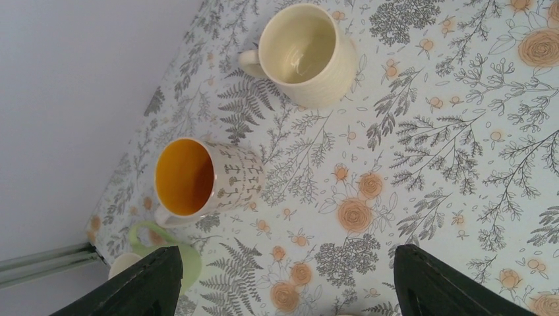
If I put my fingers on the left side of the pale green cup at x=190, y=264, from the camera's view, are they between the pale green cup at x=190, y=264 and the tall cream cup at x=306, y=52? No.
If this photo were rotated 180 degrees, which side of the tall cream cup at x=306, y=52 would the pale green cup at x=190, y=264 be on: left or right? Right.
